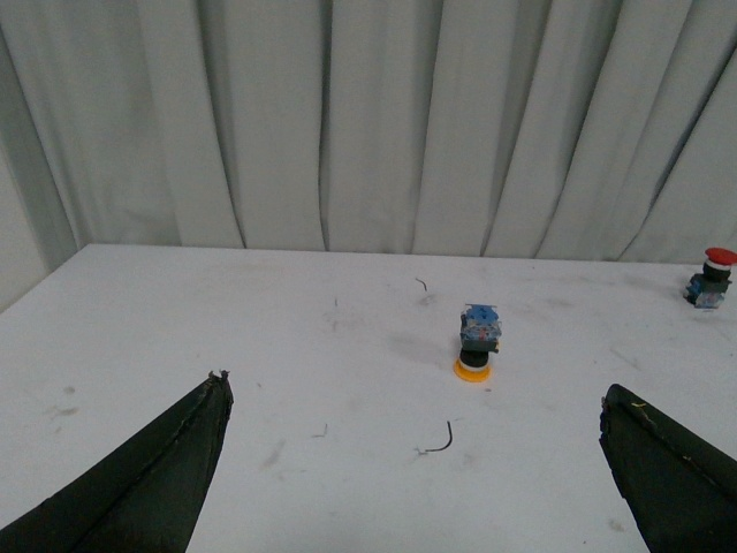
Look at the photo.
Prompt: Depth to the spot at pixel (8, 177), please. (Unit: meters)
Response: 0.554 m.

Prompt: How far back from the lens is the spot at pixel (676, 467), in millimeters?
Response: 78 mm.

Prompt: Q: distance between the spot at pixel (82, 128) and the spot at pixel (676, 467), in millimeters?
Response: 708 mm.

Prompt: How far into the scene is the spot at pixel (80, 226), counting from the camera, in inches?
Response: 26.7 in.

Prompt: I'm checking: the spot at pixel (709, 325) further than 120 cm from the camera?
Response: No.

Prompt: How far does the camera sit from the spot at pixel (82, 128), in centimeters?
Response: 59.2 cm.

